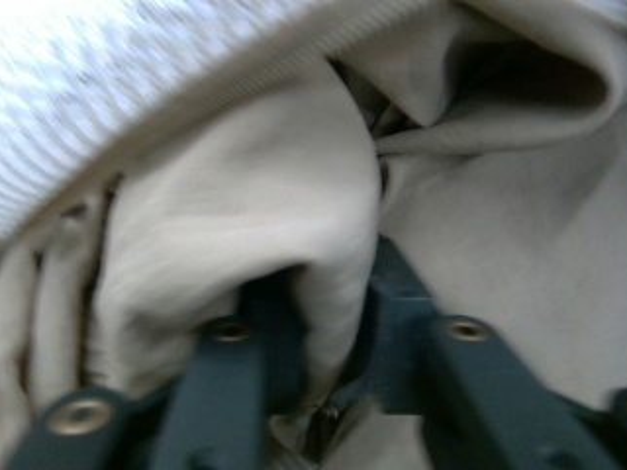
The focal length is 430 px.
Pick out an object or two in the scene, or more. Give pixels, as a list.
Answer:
- beige garment (265, 224)

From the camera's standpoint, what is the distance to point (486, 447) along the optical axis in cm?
5.2

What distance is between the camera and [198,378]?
61mm

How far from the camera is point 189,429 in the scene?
5.2 cm

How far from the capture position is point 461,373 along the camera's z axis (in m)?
0.06

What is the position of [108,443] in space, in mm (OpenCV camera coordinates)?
(-26, 27, 53)

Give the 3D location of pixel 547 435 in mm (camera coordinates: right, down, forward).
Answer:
(27, 23, 51)

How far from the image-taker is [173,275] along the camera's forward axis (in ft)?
0.22

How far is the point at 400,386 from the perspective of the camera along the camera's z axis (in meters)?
0.08

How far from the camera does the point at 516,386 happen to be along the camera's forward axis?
59mm

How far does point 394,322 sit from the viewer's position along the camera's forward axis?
7.7 cm

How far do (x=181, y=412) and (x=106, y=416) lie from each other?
0.036ft
